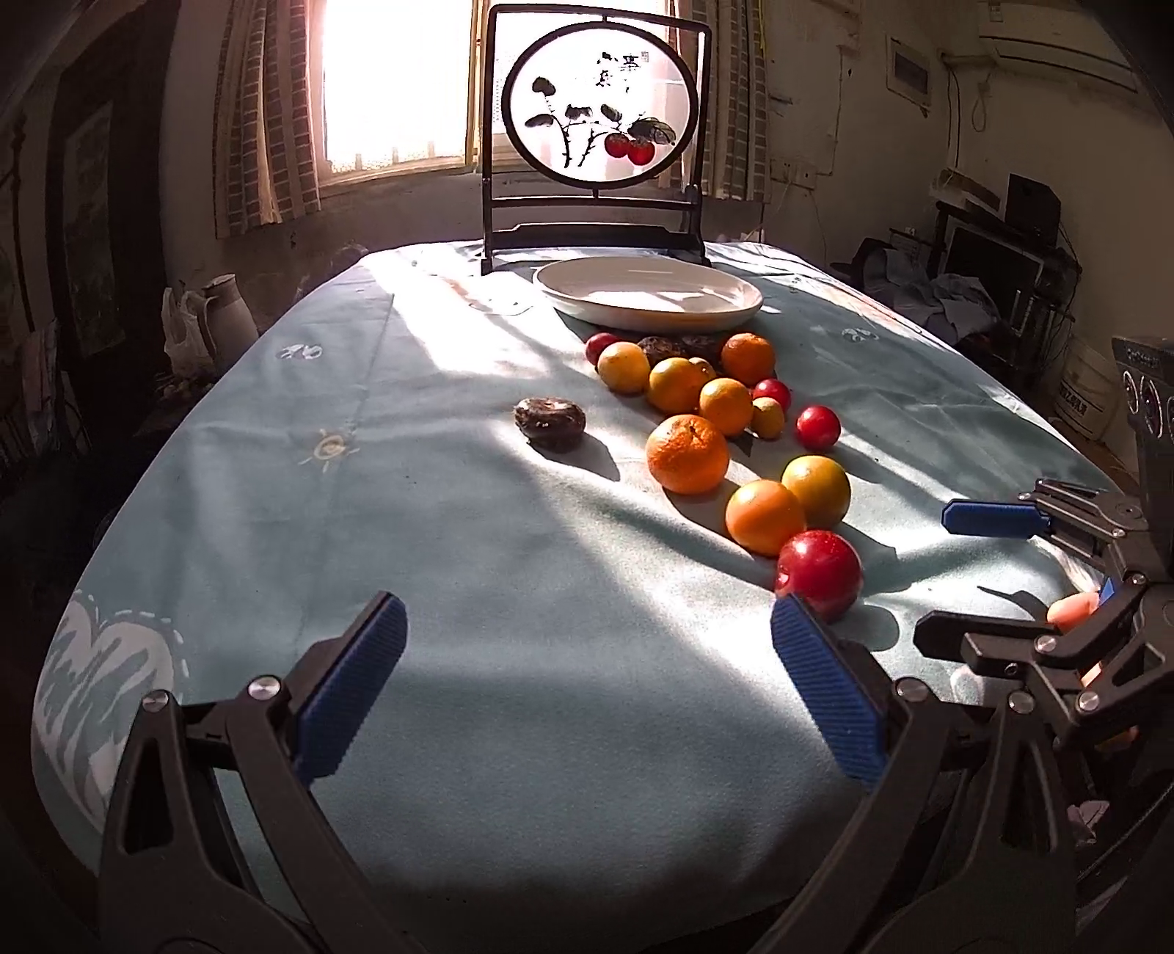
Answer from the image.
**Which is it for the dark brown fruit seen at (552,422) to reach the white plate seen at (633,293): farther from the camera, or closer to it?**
farther

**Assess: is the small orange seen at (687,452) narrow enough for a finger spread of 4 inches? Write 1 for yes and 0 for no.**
1

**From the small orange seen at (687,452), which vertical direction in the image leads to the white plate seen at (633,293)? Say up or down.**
up

